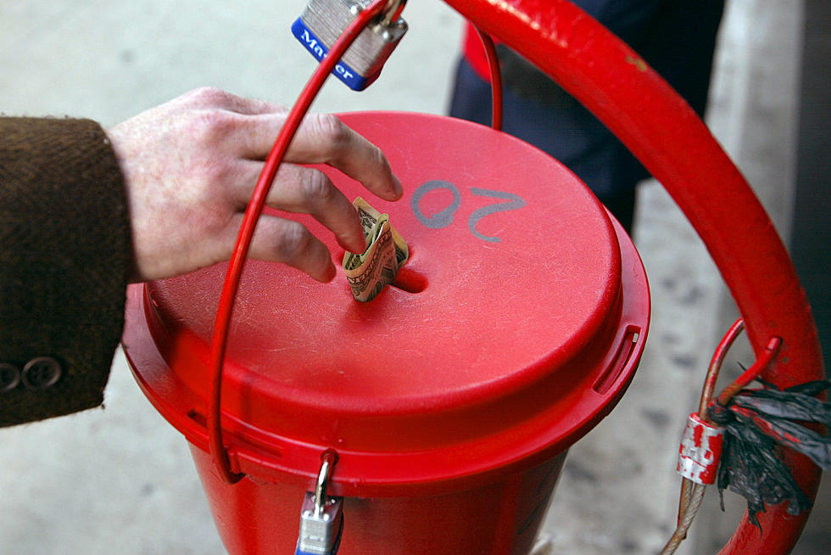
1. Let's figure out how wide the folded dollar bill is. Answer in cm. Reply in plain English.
To fit around the folded dollar bill, the fingers should spread 3 centimeters.
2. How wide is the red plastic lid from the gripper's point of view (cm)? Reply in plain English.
The real-world width of the red plastic lid is close to 25 centimeters.
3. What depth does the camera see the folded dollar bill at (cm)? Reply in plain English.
Relative to the camera, the folded dollar bill sits at a depth of 58 centimeters.
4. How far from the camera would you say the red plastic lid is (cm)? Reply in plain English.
The range from the camera to the red plastic lid is 57 centimeters.
